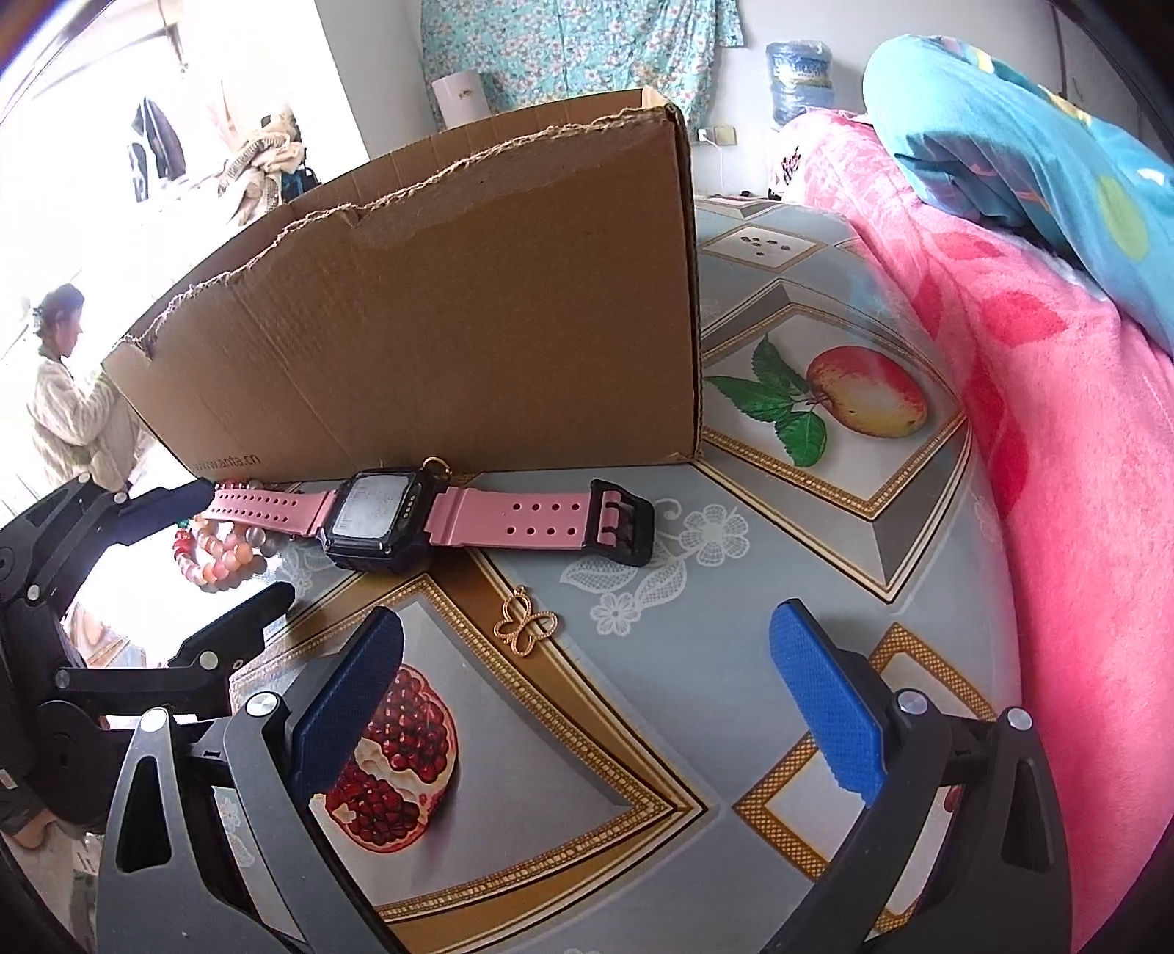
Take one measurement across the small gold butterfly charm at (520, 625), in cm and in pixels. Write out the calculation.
True size ≈ 1.4 cm
Edges: (504, 644), (535, 609)
Apparent size = √((535 − 504)² + (644 − 609)²) = 47 px
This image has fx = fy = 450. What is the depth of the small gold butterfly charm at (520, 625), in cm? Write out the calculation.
Distance from the camera = focal length × true size / apparent size = 450 × 1.4 / 47 = 13.4 cm
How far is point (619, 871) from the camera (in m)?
0.08
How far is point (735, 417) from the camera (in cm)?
16.2
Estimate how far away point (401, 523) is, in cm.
14.5
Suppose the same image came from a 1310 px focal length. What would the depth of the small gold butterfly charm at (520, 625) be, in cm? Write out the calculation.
Distance from the camera = focal length × true size / apparent size = 1310 × 1.4 / 47 = 39.0 cm
